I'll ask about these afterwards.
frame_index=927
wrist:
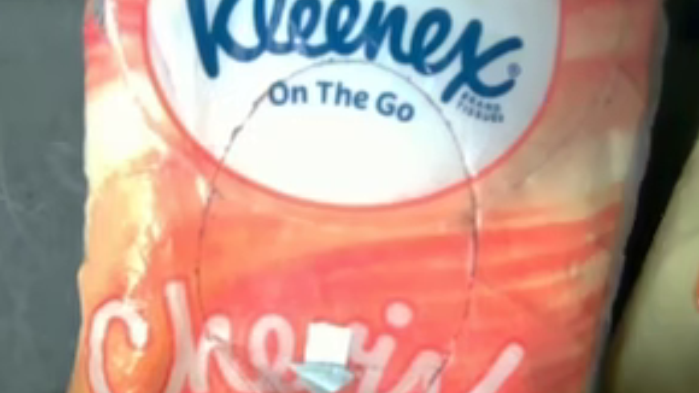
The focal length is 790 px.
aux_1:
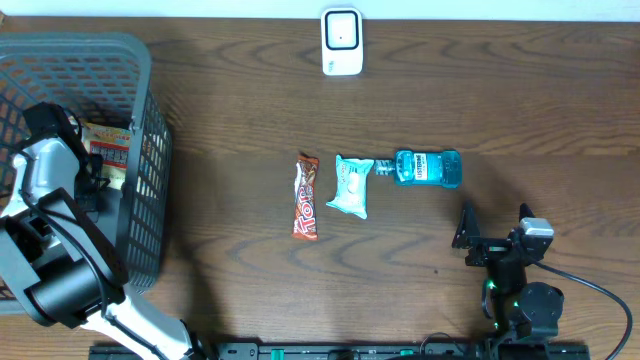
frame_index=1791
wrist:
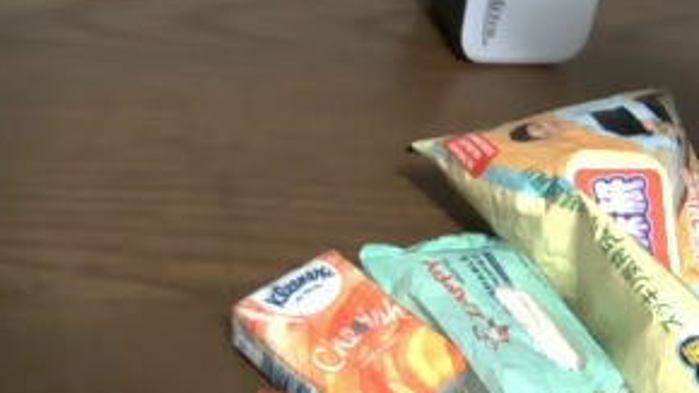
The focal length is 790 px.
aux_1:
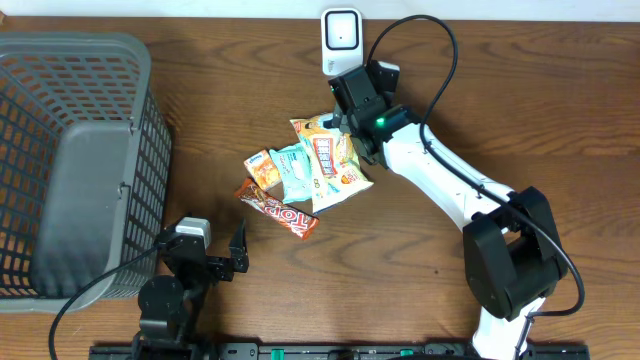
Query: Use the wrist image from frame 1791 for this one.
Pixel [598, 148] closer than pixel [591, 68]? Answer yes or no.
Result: yes
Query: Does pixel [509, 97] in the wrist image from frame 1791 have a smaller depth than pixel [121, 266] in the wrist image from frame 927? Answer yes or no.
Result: no
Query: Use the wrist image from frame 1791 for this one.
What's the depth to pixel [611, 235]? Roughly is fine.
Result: 31 cm
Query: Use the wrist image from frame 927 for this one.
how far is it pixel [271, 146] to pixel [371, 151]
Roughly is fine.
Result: 1 cm
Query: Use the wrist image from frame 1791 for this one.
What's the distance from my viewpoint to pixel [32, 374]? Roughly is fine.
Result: 28 cm
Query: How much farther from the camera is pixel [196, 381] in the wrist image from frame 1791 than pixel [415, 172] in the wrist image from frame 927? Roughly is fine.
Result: 20 cm
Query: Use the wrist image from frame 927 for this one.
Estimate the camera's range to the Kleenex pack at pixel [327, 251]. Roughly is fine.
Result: 8 cm
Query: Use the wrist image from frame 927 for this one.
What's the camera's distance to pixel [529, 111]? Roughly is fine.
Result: 9 cm
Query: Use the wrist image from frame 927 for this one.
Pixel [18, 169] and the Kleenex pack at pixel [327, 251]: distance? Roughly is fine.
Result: 4 cm
